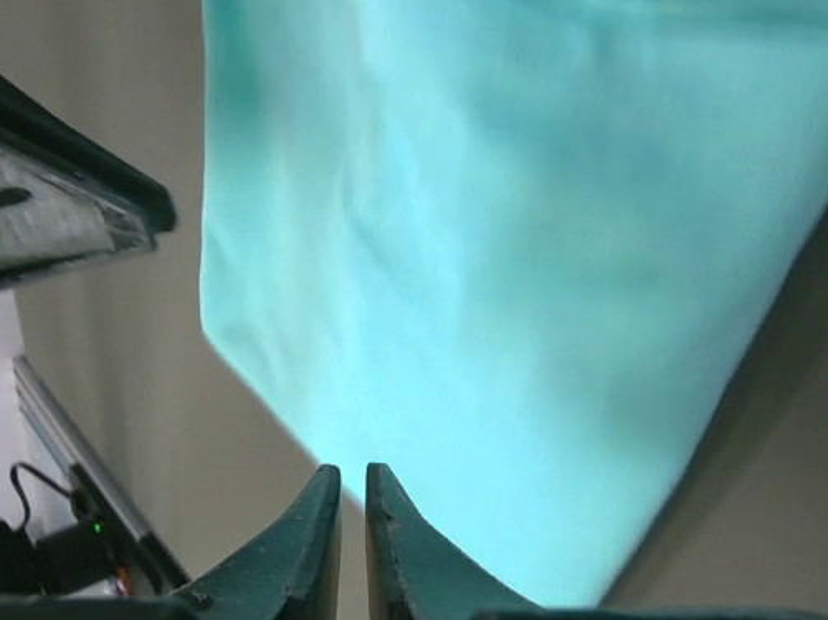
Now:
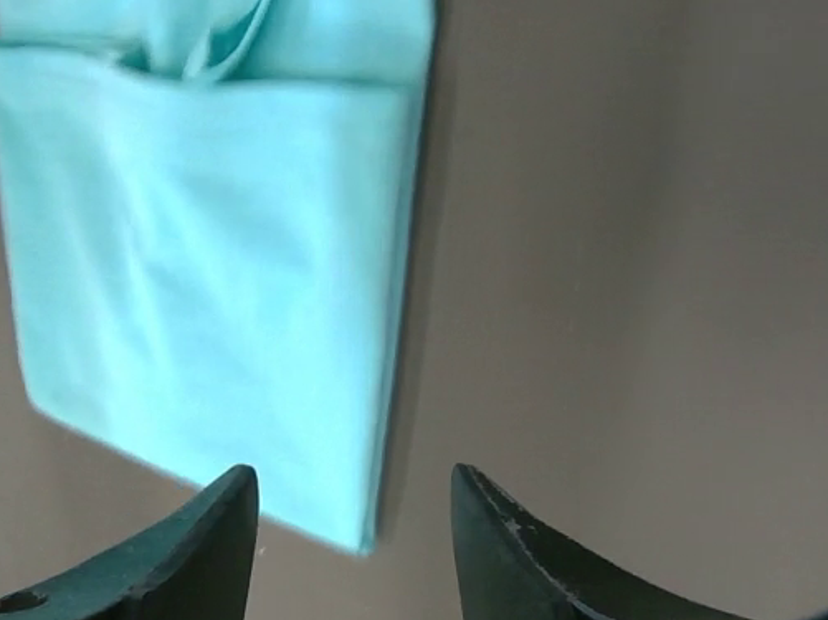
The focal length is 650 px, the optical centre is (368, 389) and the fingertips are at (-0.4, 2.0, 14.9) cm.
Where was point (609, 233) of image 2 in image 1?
out of view
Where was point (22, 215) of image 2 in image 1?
[224, 114]
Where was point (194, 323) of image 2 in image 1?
[401, 321]
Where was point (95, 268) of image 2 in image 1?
[297, 207]
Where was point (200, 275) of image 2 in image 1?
[423, 259]
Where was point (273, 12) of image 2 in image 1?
out of view
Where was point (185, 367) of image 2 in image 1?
[380, 372]
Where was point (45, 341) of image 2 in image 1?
[231, 272]
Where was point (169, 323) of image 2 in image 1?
[371, 308]
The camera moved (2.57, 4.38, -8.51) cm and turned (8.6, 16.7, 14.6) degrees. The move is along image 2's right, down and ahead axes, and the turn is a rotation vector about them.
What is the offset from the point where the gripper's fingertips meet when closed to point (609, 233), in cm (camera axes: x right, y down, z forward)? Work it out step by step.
Match in image 1: out of view, so can't triangulate
Depth by eye ≈ 21.5 cm
Right of the camera = (x - centre x) * depth / focal length = (609 - 368) * 21.5 / 650 = 8.0 cm
Down from the camera = (y - centre y) * depth / focal length = (233 - 389) * 21.5 / 650 = -5.2 cm
From the fingertips = (right, down, depth) - fingertips = (8.0, -5.2, 21.5) - (-0.4, 2.0, 14.9) = (8.4, -7.2, 6.6) cm
If I closed now, would that point be between the fingertips? no
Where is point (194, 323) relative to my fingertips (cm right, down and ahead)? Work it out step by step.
Match in image 1: (401, 321)
Lens distortion: small
With the camera's turn undone = (401, 321) rotated by (-8.6, -16.7, -14.6) degrees = (204, 436)
Shift in y = 436 - 323 = 113 px
Pixels from centre = 436 - 389 = 47 px
Depth = (focal length * move down - pixels from centre * move ahead) / shift = (650 * 4.38 - 47 * (-8.51)) / 113 = (2847 - (-399.97)) / 113 = 3246.97 / 113 = 28.7 cm
Right of the camera = (x - centre x) * depth / focal length = (194 - 368) * 28.7 / 650 = -7.7 cm
Down from the camera = (y - centre y) * depth / focal length = (323 - 389) * 28.7 / 650 = -2.9 cm
From the fingertips = (right, down, depth) - fingertips = (-7.7, -2.9, 28.7) - (-0.4, 2.0, 14.9) = (-7.3, -4.9, 13.8) cm
If I closed now, would that point be between the fingertips? no
